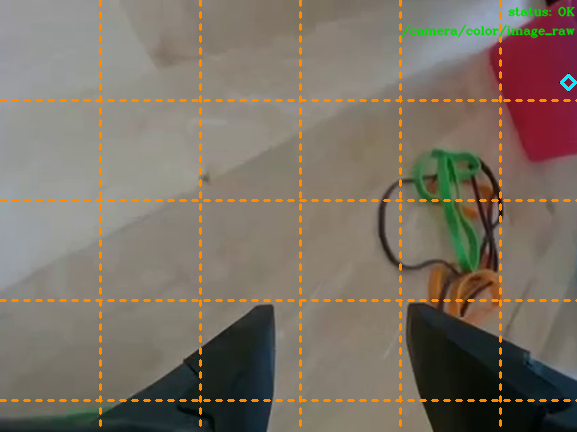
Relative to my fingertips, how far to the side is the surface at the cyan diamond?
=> Right 20.3 cm
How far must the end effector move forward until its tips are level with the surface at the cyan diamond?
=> About 27.7 cm
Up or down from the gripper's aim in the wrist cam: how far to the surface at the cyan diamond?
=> Up 6.2 cm
